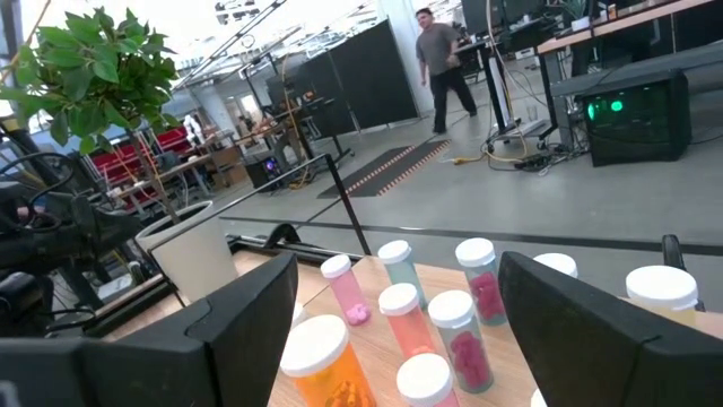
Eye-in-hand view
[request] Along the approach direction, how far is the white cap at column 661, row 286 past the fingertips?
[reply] 4.8 cm.
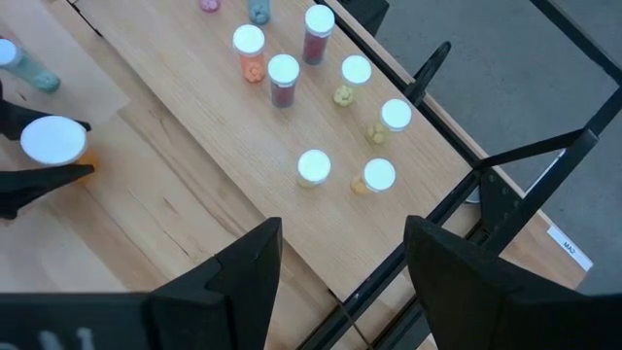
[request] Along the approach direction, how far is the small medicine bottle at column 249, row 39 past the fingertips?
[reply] 19.5 cm.
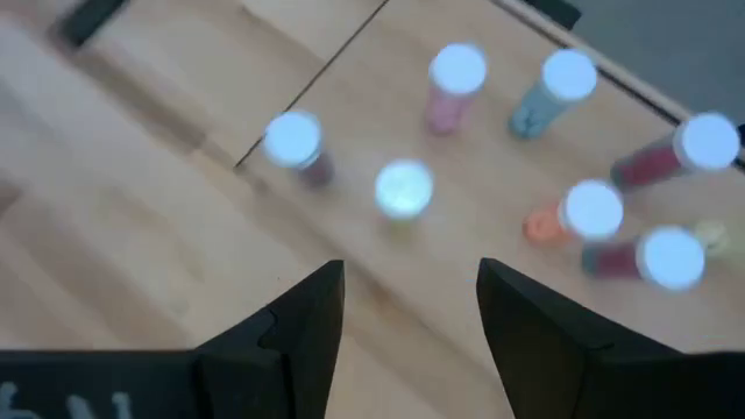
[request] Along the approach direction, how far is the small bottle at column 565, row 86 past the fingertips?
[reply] 9.6 cm.
